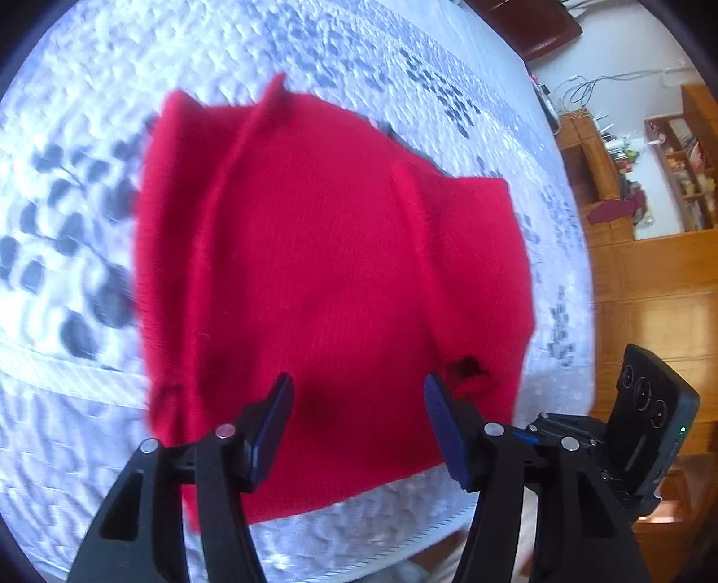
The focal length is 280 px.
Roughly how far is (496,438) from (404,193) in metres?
0.169

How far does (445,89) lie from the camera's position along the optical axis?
0.333m

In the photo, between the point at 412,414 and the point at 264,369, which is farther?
the point at 412,414

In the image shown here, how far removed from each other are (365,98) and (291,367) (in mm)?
263

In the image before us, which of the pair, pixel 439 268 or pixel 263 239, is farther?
pixel 439 268

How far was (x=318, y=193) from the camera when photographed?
15.7 cm

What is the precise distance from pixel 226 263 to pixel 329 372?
7.8 cm

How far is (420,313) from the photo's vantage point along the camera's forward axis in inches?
7.37

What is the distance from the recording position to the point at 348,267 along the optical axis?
6.35 inches

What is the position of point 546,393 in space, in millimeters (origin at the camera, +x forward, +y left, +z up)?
(368, -317, -150)

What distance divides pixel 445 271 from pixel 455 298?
2.1 centimetres

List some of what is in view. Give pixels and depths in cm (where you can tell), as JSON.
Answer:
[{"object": "red knit sweater", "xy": [332, 268], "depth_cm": 15.6}, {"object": "white quilted bedspread", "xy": [67, 268]}]

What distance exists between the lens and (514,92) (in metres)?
0.572

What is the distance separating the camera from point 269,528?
0.116 m

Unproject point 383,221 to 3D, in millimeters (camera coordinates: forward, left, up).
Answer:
(180, -17, 56)

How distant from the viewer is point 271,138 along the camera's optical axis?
0.144m

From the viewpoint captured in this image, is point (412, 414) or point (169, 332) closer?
point (169, 332)

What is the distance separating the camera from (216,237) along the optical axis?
0.370 ft
